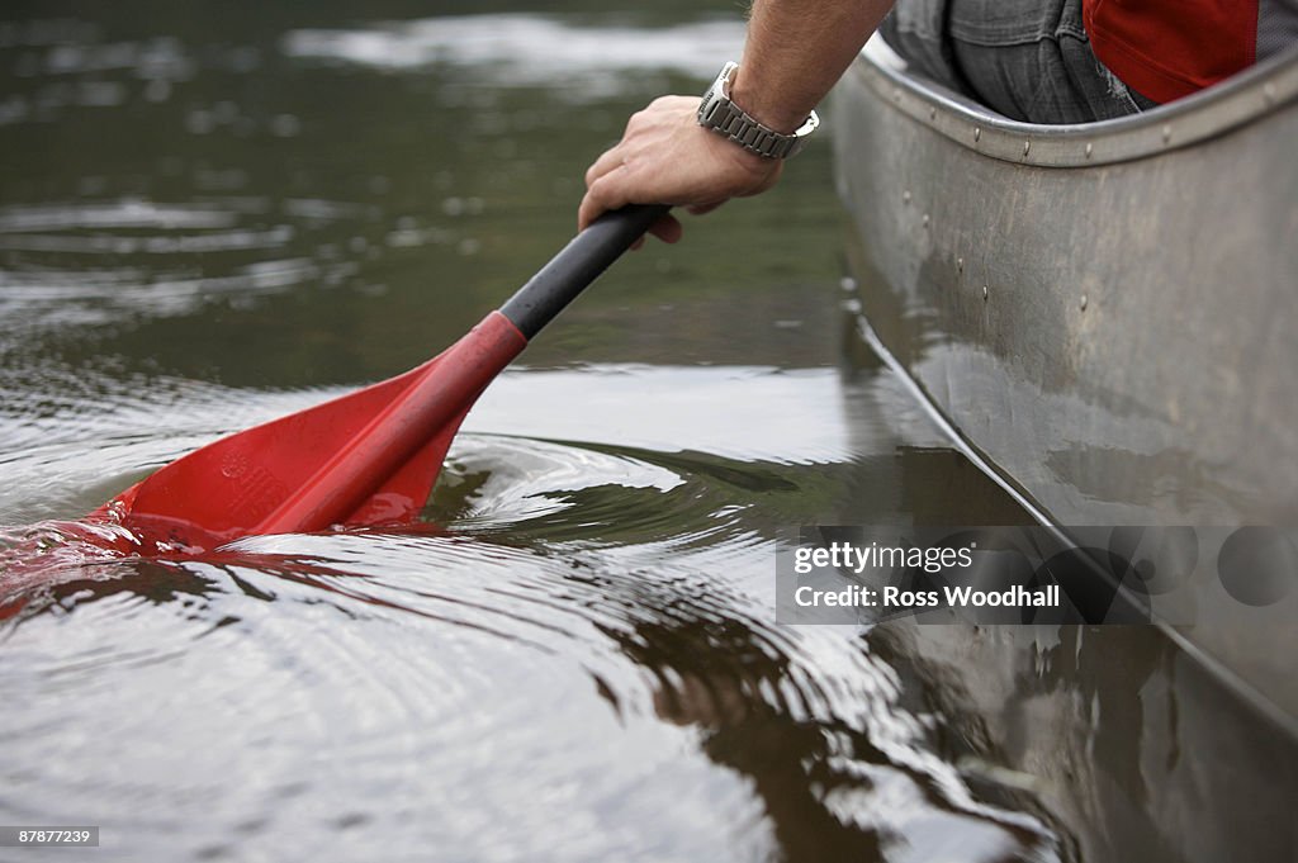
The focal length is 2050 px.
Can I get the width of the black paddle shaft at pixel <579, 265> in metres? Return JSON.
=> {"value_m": 0.03}
